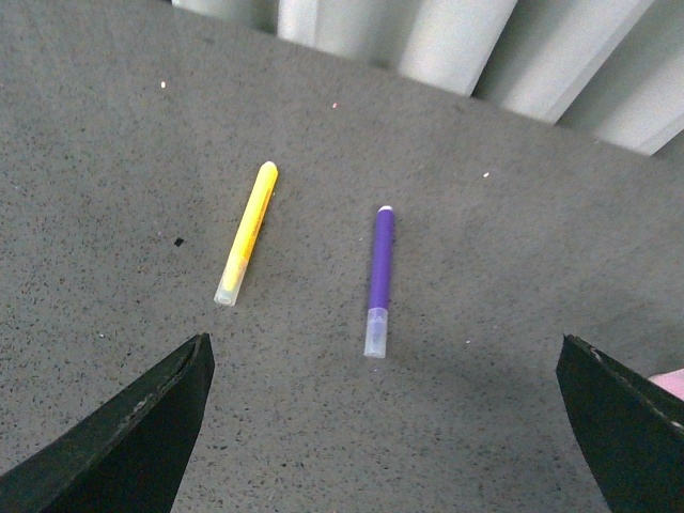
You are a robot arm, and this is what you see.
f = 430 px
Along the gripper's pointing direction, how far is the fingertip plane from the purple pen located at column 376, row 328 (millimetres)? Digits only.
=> 174
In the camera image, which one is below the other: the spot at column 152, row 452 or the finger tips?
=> the spot at column 152, row 452
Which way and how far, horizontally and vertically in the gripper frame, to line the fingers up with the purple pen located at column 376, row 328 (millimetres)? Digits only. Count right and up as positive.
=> [17, -133]
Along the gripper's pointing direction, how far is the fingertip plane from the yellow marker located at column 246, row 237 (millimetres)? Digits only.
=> 221
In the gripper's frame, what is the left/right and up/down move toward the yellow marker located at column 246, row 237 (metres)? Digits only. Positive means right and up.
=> [-0.083, -0.081]
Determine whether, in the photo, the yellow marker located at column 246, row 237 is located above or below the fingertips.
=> above
